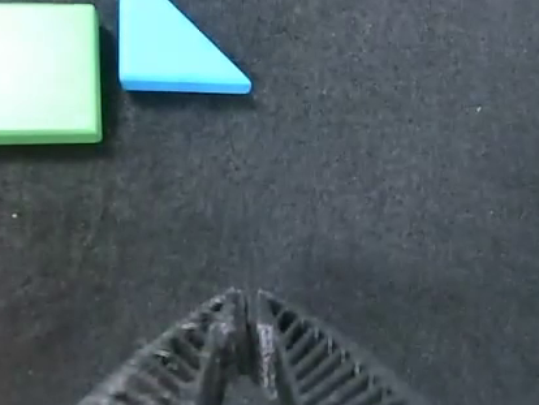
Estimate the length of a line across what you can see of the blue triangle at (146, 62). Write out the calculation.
Actual size ≈ 2.5 cm
Edges: (123, 86), (189, 20)
Apparent size = √((189 - 123)² + (86 - 20)²) = 93 px
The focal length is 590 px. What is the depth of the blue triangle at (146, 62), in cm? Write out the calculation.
Depth = focal length × actual size / apparent size = 590 × 2.5 / 93 = 15.9 cm
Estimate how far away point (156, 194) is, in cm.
16.0
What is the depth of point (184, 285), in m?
0.157
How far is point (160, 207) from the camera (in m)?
0.160
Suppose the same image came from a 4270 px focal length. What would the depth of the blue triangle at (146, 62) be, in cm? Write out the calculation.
Depth = focal length × actual size / apparent size = 4270 × 2.5 / 93 = 114.8 cm
